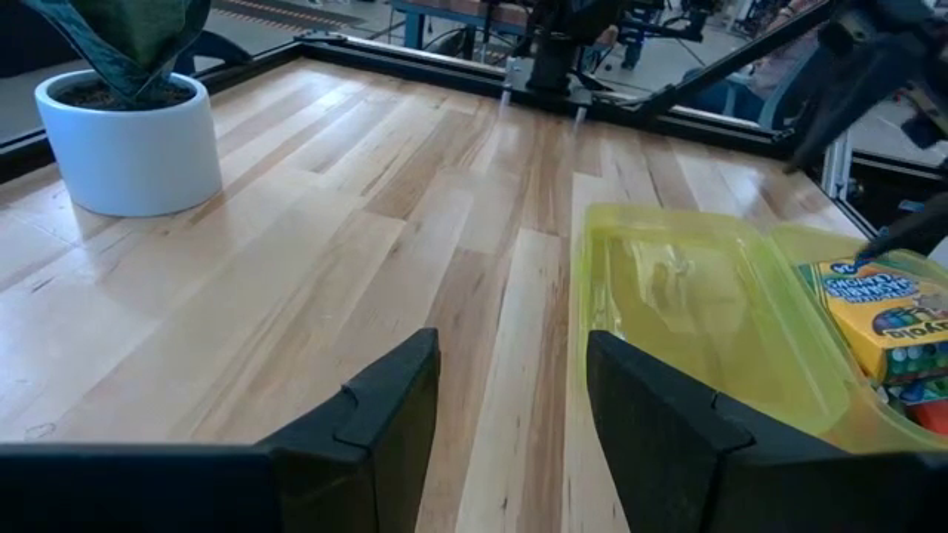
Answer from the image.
how much the gripper must go left-right, up-down and front-back for touching the white pot at pixel (128, 133) (mm)?
Answer: left 229 mm / up 35 mm / forward 210 mm
